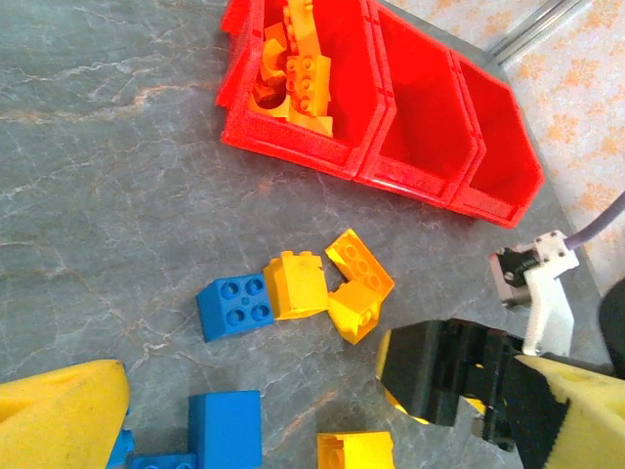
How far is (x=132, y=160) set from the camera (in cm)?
26.4

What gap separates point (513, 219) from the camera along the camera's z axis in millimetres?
446

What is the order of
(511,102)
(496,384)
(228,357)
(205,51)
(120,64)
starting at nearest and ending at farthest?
(496,384) < (228,357) < (120,64) < (205,51) < (511,102)

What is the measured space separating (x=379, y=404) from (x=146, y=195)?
23.1 cm

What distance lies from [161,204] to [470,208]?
1.018 feet

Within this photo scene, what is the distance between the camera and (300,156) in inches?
12.13

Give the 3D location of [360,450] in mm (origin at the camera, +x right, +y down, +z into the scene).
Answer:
(33, 135, 239)

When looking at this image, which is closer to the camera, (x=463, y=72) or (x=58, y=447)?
(x=58, y=447)

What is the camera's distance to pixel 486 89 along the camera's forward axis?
18.76 inches

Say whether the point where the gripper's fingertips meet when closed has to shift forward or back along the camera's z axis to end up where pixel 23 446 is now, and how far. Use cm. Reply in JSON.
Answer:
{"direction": "back", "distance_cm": 3.0}

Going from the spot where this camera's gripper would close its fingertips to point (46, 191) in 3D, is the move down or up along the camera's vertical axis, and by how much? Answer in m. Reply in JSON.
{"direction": "up", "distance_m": 0.061}

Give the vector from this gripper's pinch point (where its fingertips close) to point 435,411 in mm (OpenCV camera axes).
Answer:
(74, 69, 131)

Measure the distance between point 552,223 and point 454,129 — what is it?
1.029ft

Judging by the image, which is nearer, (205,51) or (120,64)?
(120,64)

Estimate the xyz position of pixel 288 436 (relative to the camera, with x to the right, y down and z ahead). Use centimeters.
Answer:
(-1.3, 13.1, 25.0)

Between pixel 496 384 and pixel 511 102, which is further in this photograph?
pixel 511 102

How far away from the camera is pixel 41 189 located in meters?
0.226

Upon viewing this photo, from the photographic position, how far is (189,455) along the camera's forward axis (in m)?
0.197

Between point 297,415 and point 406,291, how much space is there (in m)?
0.158

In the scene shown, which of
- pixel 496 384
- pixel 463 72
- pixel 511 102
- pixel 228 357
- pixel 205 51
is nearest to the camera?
pixel 496 384

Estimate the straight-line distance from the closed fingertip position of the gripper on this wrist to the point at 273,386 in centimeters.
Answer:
17.8

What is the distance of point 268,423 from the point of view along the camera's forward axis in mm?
246

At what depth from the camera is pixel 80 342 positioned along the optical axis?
0.208 metres

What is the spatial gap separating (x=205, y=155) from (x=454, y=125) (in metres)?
0.255

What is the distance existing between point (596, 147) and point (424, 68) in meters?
0.415

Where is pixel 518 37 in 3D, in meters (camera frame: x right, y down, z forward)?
(0.405, -0.381, 0.732)

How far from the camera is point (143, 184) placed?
26.2 centimetres
